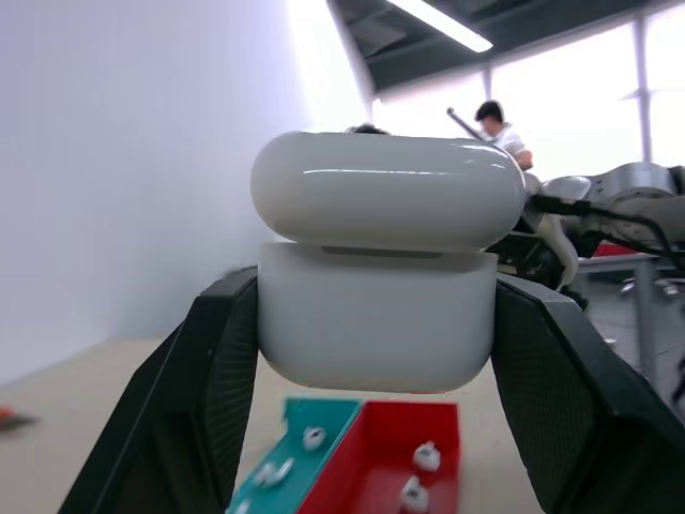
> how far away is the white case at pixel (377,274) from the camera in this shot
Estimated at 3.4 inches.
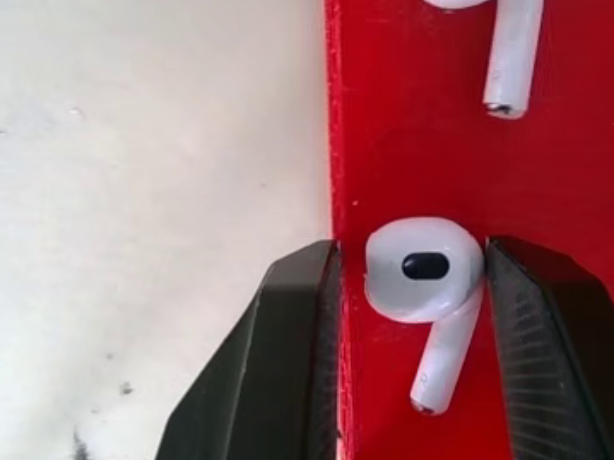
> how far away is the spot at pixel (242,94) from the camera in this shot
Estimated at 4.6 inches.
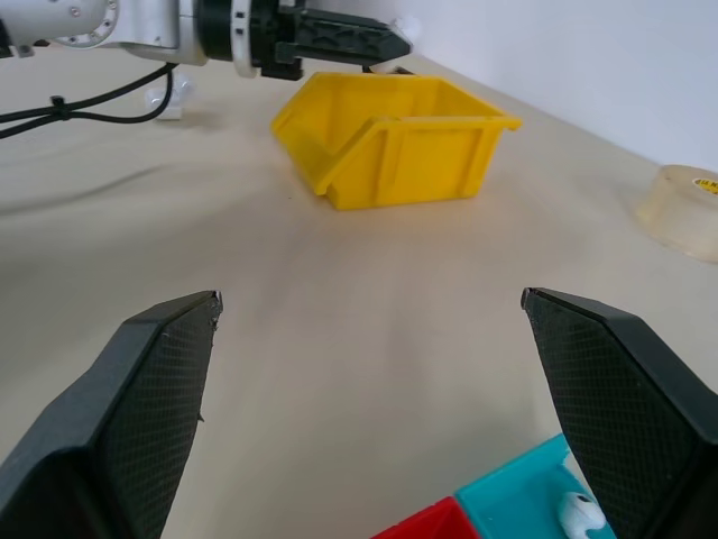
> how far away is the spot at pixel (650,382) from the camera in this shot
Estimated at 2.5 inches.
